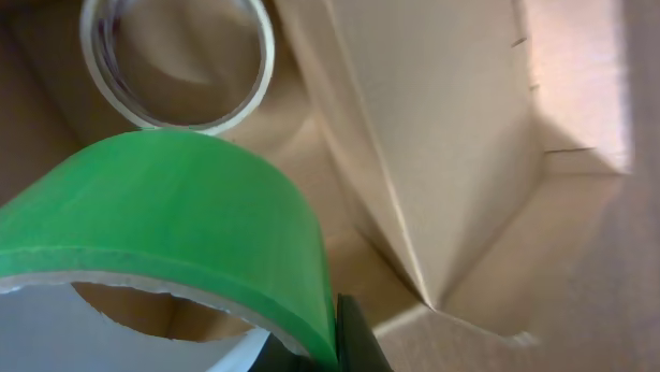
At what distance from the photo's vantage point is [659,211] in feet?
0.98

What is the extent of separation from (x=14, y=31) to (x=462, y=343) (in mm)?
357

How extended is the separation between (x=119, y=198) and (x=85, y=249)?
12mm

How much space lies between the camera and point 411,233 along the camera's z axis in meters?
0.14

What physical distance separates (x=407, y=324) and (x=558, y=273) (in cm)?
6.6

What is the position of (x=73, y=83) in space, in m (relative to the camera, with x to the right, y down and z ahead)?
(-0.138, -0.055, 0.183)

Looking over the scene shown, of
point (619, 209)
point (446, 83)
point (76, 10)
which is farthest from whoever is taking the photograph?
point (619, 209)

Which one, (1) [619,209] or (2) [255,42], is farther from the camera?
(1) [619,209]

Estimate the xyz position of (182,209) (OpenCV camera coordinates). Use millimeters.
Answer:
(-27, 4, 64)

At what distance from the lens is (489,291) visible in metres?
0.15

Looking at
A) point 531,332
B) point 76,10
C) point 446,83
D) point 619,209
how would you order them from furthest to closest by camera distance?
1. point 619,209
2. point 76,10
3. point 446,83
4. point 531,332

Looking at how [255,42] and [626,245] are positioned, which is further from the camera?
[626,245]

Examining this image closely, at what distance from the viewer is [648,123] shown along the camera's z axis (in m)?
0.28

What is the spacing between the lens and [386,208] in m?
0.14

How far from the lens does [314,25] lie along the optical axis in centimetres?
13.2

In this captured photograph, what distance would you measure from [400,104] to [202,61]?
4.83 inches

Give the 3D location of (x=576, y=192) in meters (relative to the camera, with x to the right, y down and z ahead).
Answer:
(0.133, 0.004, 0.189)

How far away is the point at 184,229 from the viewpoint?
61mm

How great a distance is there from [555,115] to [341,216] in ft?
0.46

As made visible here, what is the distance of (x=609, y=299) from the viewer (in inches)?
12.21

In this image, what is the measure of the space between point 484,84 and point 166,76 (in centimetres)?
16.8

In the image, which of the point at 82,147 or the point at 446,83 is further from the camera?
the point at 82,147

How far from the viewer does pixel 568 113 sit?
0.638 ft
